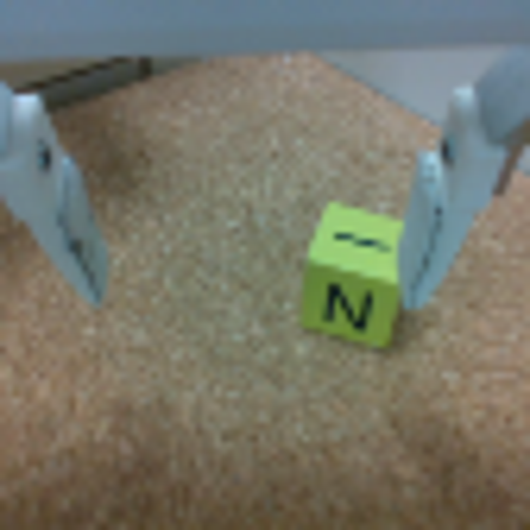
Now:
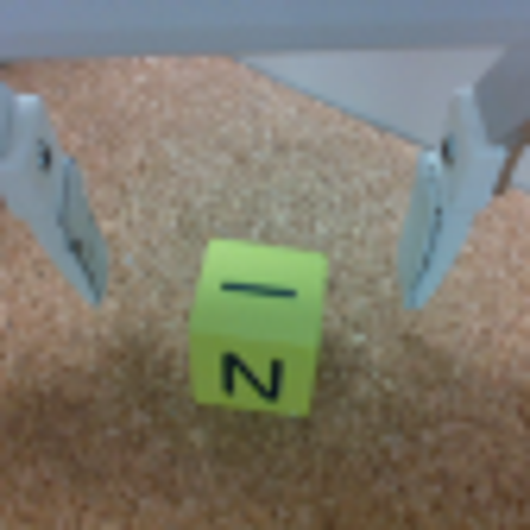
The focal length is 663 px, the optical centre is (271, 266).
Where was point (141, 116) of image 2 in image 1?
[278, 116]
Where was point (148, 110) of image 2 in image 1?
[284, 112]
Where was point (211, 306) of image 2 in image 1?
[325, 247]
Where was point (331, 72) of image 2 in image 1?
[440, 95]
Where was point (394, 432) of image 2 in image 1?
[454, 370]
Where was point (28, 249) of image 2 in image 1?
[185, 203]
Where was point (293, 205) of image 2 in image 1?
[394, 198]
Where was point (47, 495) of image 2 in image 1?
[189, 368]
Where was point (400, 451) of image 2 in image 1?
[457, 383]
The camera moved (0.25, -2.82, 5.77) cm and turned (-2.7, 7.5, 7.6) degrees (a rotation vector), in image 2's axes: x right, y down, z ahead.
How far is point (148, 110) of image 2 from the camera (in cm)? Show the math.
Match in image 1: (284, 112)
Lens distortion: small
Without the rotation = (284, 112) rotated by (2.7, -7.5, -7.6) degrees = (174, 83)
Parallax in y = 83 − 110 = -27 px
Pixels from centre = 83 − 266 = -183 px
Depth = (focal length × move down − pixels from centre × move ahead) ÷ parallax = (663 × (-2.82) − (-183) × 5.77) ÷ (-27) = (-1869.66 − (-1055.91)) ÷ (-27) = -813.75 ÷ (-27) = 30.1 cm
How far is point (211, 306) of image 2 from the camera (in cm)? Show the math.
Match in image 1: (325, 247)
Lens distortion: small
Without the rotation = (325, 247) rotated by (2.7, -7.5, -7.6) degrees = (233, 215)
Parallax in y = 215 − 306 = -91 px
Pixels from centre = 215 − 266 = -51 px
Depth = (focal length × move down − pixels from centre × move ahead) ÷ parallax = (663 × (-2.82) − (-51) × 5.77) ÷ (-91) = (-1869.66 − (-294.27)) ÷ (-91) = -1575.39 ÷ (-91) = 17.3 cm
